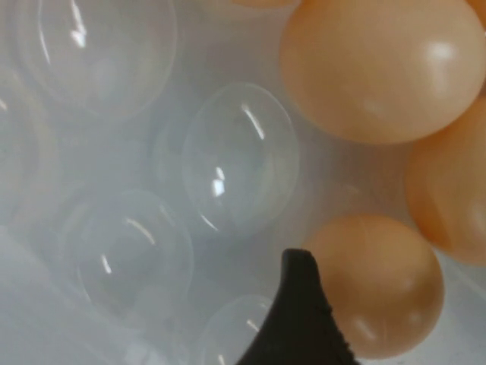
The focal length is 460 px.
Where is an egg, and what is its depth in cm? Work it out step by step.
Pixel: (380, 271)
Endpoints: (354, 216), (411, 348)
Size in pixels = sqrt((411 - 354)^2 + (348 - 216)^2) = 144 px
Actual size: about 3.9 cm
Distance from the camera = focal length * actual size / size in pixels = 460 * 3.9 / 144 = 12.5 cm
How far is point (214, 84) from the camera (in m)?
0.15
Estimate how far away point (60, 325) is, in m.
0.18
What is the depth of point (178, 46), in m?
0.14
